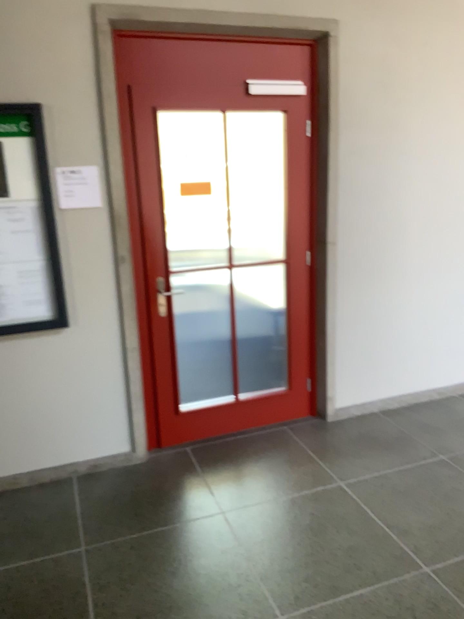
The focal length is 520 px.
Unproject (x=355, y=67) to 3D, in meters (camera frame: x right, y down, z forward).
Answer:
(0.74, -1.40, 3.11)

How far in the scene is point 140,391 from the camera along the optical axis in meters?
3.05

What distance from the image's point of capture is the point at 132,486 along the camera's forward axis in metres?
2.82

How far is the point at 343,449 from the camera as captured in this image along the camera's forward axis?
3.12m

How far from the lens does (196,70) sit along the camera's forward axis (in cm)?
285

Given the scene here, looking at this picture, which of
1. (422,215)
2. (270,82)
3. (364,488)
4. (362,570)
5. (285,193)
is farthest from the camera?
(422,215)

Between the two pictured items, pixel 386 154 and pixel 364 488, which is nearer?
pixel 364 488

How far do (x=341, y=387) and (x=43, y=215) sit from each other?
7.24 feet

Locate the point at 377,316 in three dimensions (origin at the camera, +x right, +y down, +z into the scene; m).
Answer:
(1.00, 0.10, 3.56)

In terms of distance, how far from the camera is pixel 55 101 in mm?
2580

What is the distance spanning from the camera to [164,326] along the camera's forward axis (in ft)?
10.2

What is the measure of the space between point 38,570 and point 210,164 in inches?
86.9

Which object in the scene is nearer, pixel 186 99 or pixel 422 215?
pixel 186 99

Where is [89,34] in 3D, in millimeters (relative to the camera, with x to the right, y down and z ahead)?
(-703, -1335, 2586)

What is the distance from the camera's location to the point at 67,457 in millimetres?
2992

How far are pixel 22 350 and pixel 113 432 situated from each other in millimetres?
725

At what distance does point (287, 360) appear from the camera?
3.50 m

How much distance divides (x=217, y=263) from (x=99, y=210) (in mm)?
758

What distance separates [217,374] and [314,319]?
74 centimetres

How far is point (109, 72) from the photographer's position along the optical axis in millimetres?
2684

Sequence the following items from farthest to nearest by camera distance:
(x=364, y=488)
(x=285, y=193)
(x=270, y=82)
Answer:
(x=285, y=193) → (x=270, y=82) → (x=364, y=488)

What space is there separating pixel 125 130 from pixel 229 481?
1.96 metres

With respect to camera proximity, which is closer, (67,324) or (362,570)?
(362,570)
